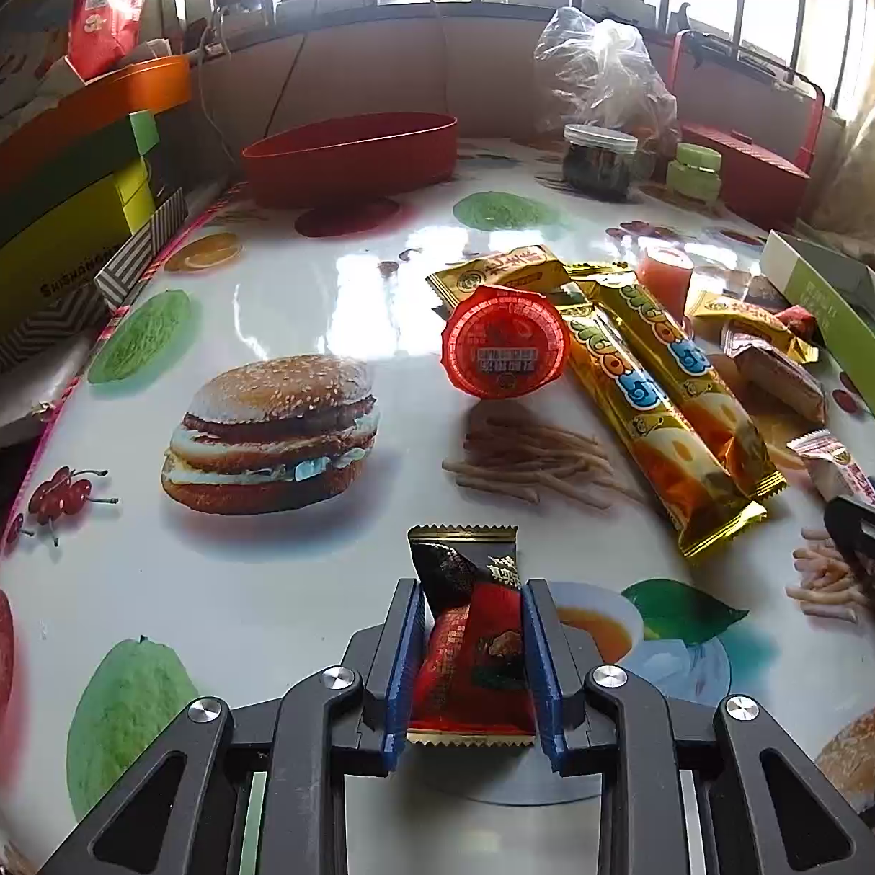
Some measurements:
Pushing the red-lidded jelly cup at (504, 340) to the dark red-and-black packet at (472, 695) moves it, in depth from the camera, closer
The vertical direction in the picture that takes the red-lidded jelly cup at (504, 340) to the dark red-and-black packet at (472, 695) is down.
